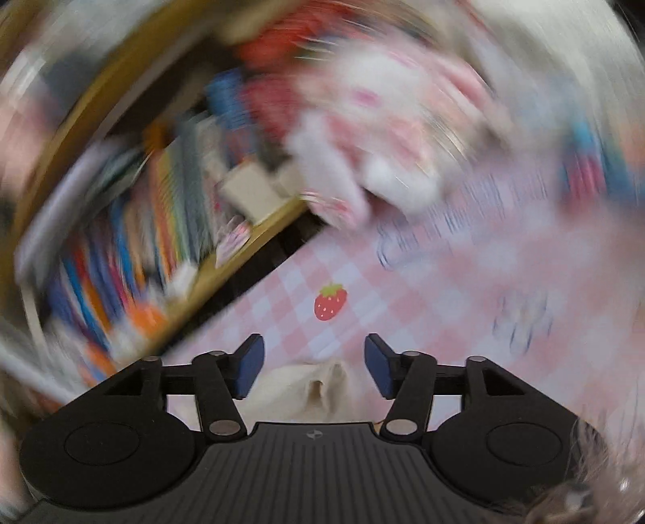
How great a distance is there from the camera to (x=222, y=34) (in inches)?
11.65

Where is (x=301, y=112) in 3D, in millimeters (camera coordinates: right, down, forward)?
(-10, -159, 279)

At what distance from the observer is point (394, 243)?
0.278 m

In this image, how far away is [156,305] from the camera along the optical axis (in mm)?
426

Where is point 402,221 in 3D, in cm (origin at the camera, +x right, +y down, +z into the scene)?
(9.1, -4.7, 28.9)

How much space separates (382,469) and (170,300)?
471 millimetres

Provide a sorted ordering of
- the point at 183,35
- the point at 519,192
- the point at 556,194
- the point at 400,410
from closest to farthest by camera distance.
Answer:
the point at 400,410, the point at 556,194, the point at 519,192, the point at 183,35

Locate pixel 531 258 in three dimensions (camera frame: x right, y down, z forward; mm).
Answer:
(160, -7, 176)

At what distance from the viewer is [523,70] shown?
7.25 inches

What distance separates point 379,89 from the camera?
0.229 meters

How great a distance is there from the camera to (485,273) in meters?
0.197

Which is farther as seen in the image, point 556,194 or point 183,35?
point 183,35

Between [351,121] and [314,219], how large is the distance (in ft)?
0.561

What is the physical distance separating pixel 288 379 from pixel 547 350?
8.14 inches

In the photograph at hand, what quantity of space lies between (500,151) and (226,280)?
0.400 metres

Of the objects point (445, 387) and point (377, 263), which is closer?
point (445, 387)

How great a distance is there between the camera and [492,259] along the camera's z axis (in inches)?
7.86

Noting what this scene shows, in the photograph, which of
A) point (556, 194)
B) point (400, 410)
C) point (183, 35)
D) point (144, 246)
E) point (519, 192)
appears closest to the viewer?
point (400, 410)

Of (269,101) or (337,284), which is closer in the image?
(337,284)

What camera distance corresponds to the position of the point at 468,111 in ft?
0.808

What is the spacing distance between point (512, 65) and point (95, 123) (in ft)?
1.629

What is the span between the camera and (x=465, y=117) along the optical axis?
245 mm

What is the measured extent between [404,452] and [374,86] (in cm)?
27.0
